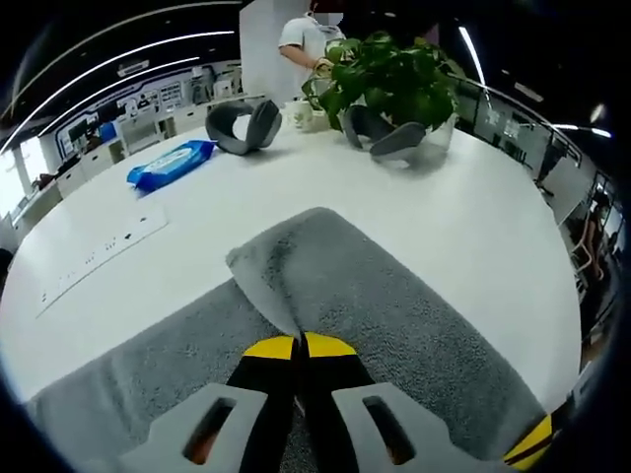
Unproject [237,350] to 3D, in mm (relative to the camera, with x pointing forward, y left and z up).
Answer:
(105, 41, -64)

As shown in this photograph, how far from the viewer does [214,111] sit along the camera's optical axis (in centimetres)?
34.7

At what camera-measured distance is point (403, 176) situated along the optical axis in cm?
29.5

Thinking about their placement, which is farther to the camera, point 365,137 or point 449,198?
point 365,137

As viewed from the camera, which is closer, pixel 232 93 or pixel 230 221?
pixel 230 221

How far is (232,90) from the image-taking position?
8.374 feet

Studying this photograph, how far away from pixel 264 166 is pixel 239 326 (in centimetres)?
26.1

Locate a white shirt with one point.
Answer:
(301, 39)

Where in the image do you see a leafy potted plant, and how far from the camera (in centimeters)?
(389,74), 28.2 centimeters

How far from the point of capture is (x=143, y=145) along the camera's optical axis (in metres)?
1.548

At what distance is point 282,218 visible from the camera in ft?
0.695

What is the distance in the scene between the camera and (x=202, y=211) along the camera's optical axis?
0.224 metres

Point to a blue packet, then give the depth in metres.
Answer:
[168, 165], 0.292 metres

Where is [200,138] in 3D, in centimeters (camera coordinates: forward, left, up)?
(49.8, 31.1, 29.4)

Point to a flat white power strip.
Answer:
[94,258]

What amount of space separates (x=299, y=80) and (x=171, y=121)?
1.591m

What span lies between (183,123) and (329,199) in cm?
240.3

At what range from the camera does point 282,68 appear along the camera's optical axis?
80.25 inches

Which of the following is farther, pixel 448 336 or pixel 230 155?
pixel 230 155

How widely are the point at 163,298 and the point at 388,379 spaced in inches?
6.73

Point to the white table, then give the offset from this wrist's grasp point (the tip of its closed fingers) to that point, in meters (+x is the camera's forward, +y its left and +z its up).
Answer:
(473, 207), offset (0.118, -0.257, 0.100)

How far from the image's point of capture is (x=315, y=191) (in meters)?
0.251

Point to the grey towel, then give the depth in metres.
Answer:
(394,325), 0.112 metres
